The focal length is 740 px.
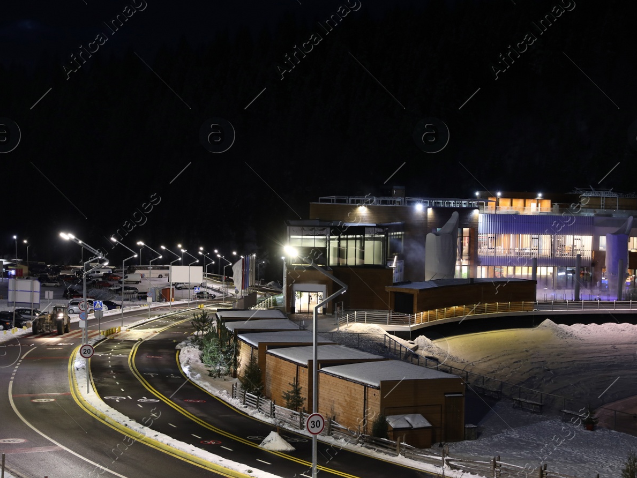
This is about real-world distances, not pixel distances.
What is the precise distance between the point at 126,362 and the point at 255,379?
12453 mm

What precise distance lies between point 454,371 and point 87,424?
84.9 feet

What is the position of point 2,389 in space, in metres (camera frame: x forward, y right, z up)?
(34.61, -14.66, -7.01)

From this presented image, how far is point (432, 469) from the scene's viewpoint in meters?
24.1

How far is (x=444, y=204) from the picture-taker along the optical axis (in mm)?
75608

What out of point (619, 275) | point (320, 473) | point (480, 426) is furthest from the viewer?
point (619, 275)

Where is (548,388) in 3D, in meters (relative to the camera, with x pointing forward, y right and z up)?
(47.09, 14.65, -9.49)

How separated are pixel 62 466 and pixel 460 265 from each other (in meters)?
56.6

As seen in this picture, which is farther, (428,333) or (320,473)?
(428,333)

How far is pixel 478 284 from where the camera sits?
62.3m

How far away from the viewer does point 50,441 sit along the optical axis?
2591cm

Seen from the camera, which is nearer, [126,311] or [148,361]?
[148,361]

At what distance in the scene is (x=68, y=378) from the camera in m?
37.8

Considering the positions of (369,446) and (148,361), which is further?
(148,361)

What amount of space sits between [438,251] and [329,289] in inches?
517

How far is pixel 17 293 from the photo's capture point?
5487cm

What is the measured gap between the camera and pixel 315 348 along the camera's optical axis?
22.2m

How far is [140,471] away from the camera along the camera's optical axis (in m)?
22.7

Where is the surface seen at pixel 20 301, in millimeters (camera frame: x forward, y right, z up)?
(54397, -21773, -4562)

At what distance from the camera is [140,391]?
117 feet

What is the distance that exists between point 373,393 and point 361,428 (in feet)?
4.90

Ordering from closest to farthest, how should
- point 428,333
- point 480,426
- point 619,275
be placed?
1. point 480,426
2. point 428,333
3. point 619,275

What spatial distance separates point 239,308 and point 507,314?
24712 millimetres
